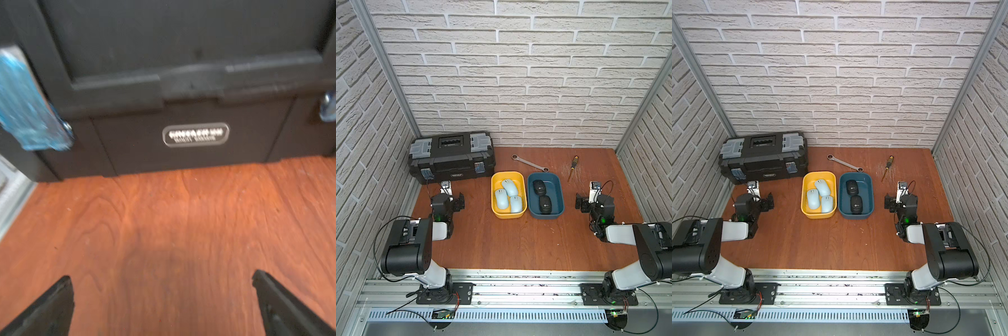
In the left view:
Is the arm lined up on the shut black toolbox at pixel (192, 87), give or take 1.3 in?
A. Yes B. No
B
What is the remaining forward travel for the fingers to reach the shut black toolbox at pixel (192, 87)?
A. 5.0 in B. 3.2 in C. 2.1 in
B
